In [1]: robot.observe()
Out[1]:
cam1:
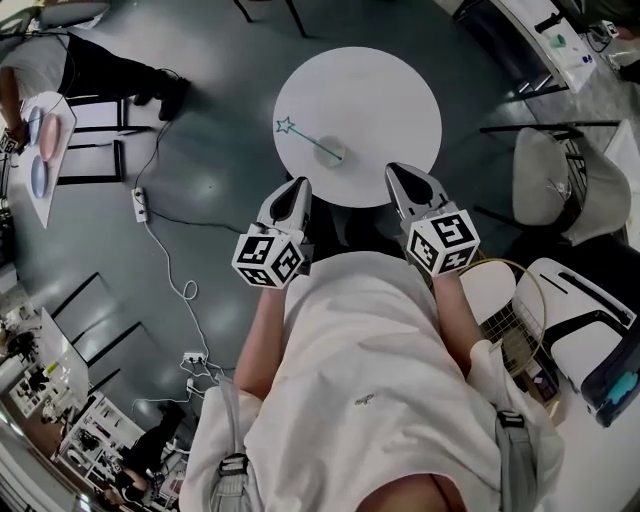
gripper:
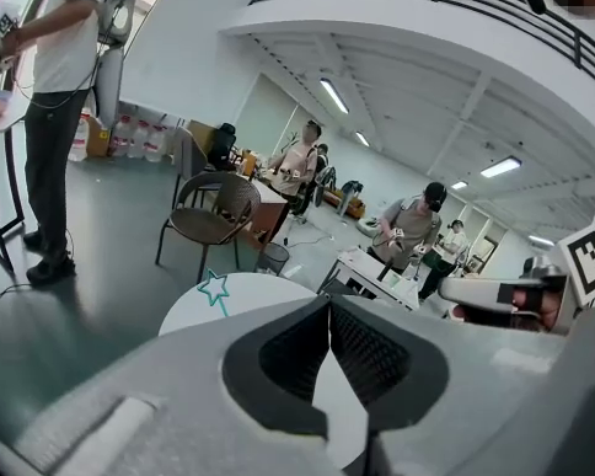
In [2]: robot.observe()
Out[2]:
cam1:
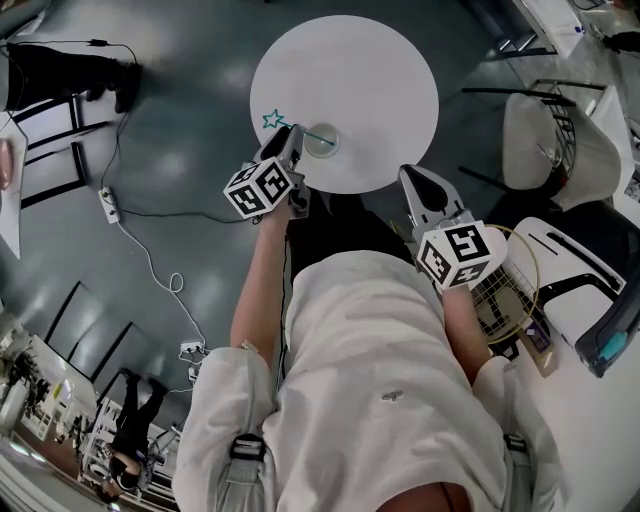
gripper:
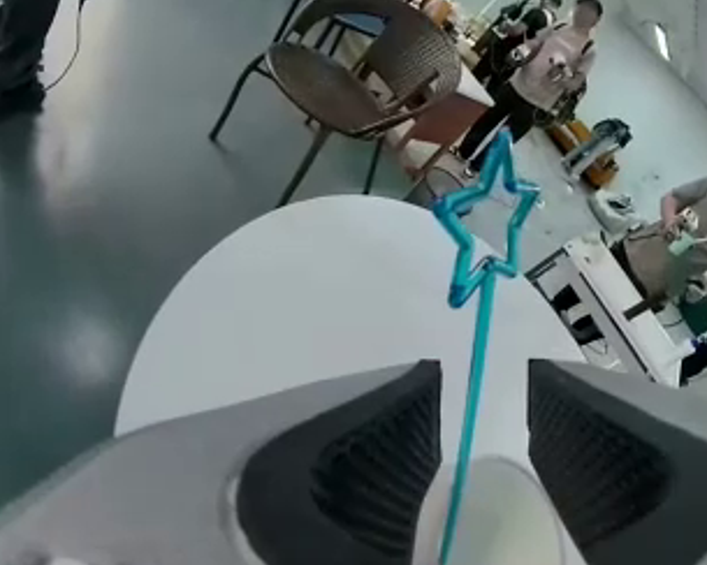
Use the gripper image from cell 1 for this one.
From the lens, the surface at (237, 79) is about 2.97 m away.
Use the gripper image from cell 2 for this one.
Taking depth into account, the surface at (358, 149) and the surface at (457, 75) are 0.75 m apart.
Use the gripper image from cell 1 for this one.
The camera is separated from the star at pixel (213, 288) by 0.49 m.
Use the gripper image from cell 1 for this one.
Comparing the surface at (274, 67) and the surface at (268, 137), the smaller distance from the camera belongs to the surface at (274, 67).
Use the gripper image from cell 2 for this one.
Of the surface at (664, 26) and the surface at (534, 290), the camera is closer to the surface at (534, 290).
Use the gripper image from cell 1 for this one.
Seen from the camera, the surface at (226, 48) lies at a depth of 2.34 m.
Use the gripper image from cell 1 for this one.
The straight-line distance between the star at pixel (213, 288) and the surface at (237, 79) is 4.29 m.
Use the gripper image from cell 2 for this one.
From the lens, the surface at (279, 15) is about 1.89 m away.
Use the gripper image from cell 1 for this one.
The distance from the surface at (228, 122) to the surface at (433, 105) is 3.99 m.
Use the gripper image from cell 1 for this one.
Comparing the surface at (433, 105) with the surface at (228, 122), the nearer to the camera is the surface at (433, 105).
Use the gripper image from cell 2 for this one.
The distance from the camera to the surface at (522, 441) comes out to 0.34 m.
